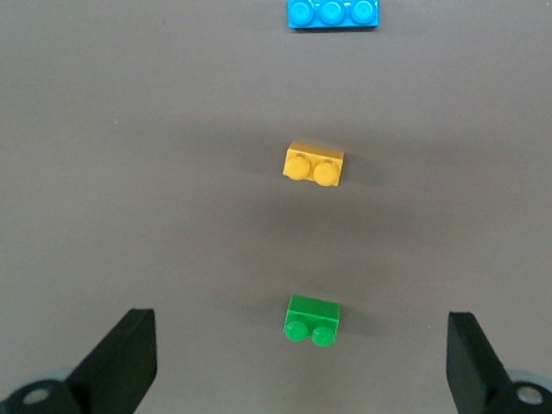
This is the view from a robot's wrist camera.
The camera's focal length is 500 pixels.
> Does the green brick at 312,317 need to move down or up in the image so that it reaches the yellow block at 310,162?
Up
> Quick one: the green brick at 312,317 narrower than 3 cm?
No
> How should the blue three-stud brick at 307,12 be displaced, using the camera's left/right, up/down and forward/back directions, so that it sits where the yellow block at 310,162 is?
Right: 0 cm, then down: 15 cm, then forward: 5 cm
